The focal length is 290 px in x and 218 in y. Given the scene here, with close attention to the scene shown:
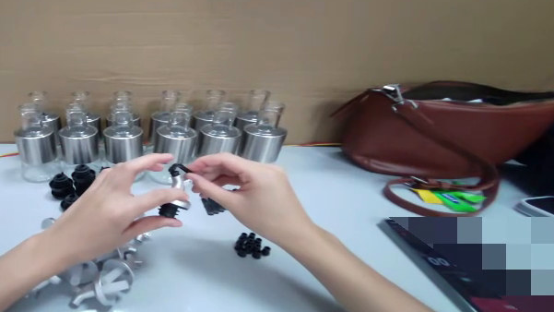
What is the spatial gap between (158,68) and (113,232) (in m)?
0.349

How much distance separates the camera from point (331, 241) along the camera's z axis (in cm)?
29.1

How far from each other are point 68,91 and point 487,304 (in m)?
0.551

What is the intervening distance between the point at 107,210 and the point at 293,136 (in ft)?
1.502

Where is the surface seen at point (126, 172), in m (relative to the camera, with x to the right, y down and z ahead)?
(-0.108, 0.020, 0.214)

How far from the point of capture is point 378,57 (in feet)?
1.762

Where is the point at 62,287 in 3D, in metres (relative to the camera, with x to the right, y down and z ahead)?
(-0.176, 0.163, 0.221)

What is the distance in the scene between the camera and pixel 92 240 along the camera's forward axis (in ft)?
0.658

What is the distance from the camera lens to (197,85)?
0.477 metres

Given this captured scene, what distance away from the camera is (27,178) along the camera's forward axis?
1.086 ft

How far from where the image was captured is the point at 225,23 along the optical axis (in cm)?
42.6

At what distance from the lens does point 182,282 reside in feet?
0.950

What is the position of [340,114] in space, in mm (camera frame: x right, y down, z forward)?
(86, -87, 566)

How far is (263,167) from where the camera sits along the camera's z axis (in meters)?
0.272

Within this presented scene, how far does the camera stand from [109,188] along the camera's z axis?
212 millimetres
